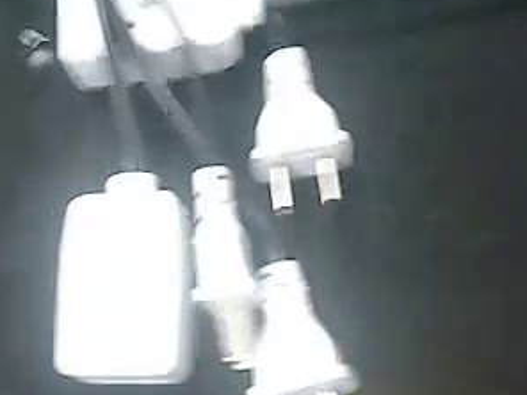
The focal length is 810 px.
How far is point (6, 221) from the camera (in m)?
0.236
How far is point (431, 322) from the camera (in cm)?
20.1
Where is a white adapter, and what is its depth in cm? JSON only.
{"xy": [161, 8], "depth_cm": 22.1}
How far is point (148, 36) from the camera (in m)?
0.223
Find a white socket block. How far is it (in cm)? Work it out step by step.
Pixel: (123, 283)
Endpoints: (123, 171), (123, 383)
Apparent size = 383 − 171 = 212 px
True size ≈ 5.4 cm
Distance = focal length × true size ÷ apparent size = 810 × 5.4 ÷ 212 = 20.6 cm
